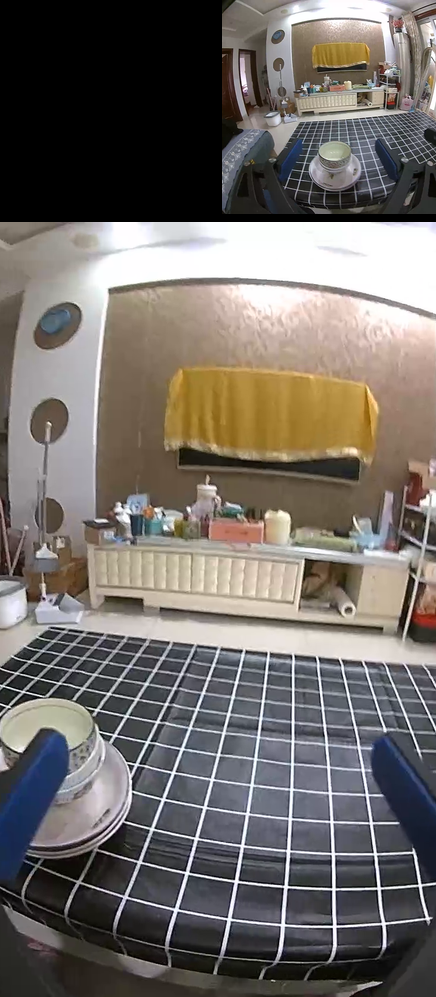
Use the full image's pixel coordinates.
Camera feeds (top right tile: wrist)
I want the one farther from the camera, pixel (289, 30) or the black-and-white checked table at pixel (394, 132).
Pixel (289, 30).
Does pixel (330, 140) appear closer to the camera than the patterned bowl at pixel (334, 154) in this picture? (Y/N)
N.
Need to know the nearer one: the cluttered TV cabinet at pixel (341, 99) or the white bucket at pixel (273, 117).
The white bucket.
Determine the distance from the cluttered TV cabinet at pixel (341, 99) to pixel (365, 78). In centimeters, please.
Around 74.0 centimeters.
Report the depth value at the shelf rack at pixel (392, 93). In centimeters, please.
Around 169.8 centimeters.
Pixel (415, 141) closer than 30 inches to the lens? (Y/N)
Y.
